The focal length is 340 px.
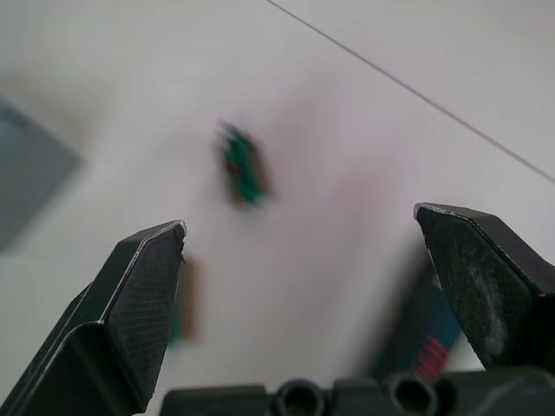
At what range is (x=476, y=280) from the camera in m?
0.073

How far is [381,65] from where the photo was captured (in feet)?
0.741

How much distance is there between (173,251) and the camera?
9.6 cm

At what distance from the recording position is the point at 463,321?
0.259 feet

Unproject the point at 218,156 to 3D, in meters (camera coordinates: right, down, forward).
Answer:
(-0.036, -0.029, 0.201)

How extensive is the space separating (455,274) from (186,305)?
0.135 meters

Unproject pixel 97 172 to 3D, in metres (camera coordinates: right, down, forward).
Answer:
(-0.108, -0.020, 0.199)

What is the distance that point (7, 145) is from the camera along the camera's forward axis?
0.187 m

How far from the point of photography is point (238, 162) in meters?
0.194

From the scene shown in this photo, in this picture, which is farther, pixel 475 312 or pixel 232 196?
pixel 232 196

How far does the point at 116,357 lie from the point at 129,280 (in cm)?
1.4

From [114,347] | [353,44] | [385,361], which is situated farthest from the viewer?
[353,44]

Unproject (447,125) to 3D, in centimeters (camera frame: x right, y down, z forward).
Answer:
(10.5, -5.1, 21.5)

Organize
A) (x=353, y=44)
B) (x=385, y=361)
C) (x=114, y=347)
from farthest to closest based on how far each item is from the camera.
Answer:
1. (x=353, y=44)
2. (x=385, y=361)
3. (x=114, y=347)

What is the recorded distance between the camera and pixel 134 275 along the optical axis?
6.9 centimetres

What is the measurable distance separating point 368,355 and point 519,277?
12.6 cm

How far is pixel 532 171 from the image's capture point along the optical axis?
0.207 metres

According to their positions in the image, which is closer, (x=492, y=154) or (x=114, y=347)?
(x=114, y=347)

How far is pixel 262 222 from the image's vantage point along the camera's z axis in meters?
0.191

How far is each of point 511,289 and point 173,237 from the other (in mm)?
80

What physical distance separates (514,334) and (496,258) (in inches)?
0.55
